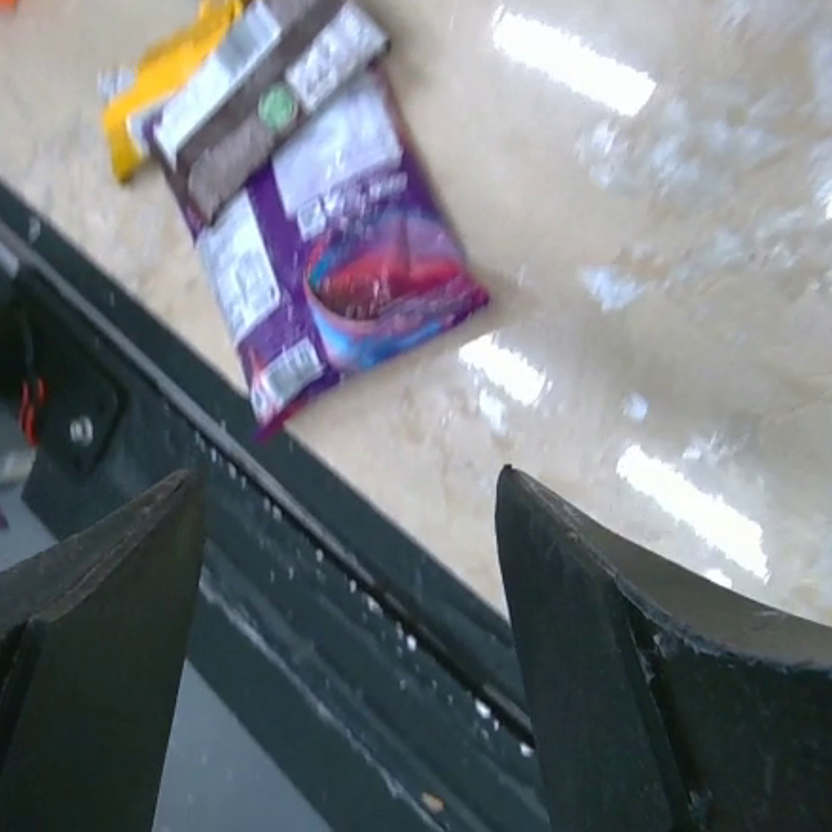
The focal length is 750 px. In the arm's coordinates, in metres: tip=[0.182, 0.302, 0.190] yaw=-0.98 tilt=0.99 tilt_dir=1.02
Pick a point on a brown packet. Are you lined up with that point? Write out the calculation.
Brown packet: at (304, 36)
Going straight down, the gripper lands at: (589, 427)
Offset right in the picture ≈ -0.104 m
Offset up in the picture ≈ 0.164 m
Picture right, in the arm's axes = (cos(yaw), sin(yaw)) = (cos(-0.98), sin(-0.98)) = (0.557, -0.830)
Picture up, in the arm's axes = (-sin(yaw), cos(yaw)) = (0.830, 0.557)
Move = offset right × picture right + offset up × picture up = -0.104 × (0.557, -0.830) + 0.164 × (0.830, 0.557) = (0.078, 0.178) m
Target = tip + move = (0.182, 0.302) + (0.078, 0.178) = (0.260, 0.480) m
Length of the move = √(0.078² + 0.178²) = 0.194 m
Lined up (within 0.02 m)? 0.194 ≥ 0.02, so no
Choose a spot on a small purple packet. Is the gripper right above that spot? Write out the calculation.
Small purple packet: at (332, 262)
Going straight down, the gripper lands at: (589, 427)
Offset right in the picture ≈ -0.097 m
Offset up in the picture ≈ 0.070 m
Picture right, in the arm's axes = (cos(yaw), sin(yaw)) = (cos(-0.98), sin(-0.98)) = (0.557, -0.830)
Picture up, in the arm's axes = (-sin(yaw), cos(yaw)) = (0.830, 0.557)
Move = offset right × picture right + offset up × picture up = -0.097 × (0.557, -0.830) + 0.070 × (0.830, 0.557) = (0.004, 0.119) m
Target = tip + move = (0.182, 0.302) + (0.004, 0.119) = (0.186, 0.421) m
Length of the move = √(0.004² + 0.119²) = 0.119 m
Lined up (within 0.02 m)? 0.119 ≥ 0.02, so no
